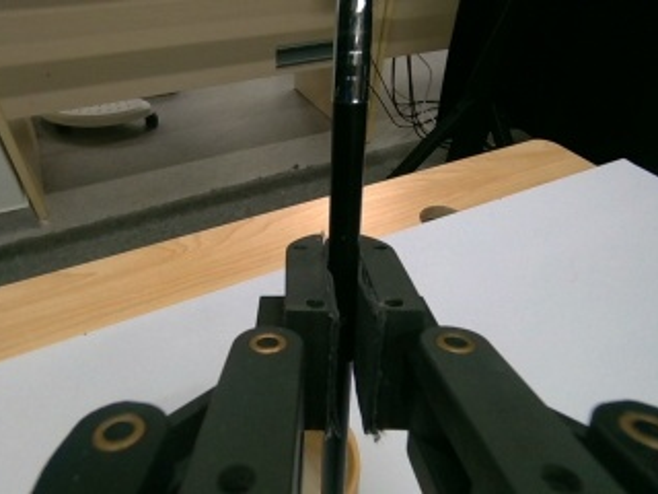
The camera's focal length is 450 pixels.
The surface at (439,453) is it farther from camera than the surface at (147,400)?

No.

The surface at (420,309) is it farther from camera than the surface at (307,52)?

No.

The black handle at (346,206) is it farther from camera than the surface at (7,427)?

No.

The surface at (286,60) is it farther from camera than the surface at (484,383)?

Yes.

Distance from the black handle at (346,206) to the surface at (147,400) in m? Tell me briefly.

My estimate is 0.241 meters.

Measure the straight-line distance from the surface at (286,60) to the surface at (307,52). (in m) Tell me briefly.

Just about 0.075 meters.

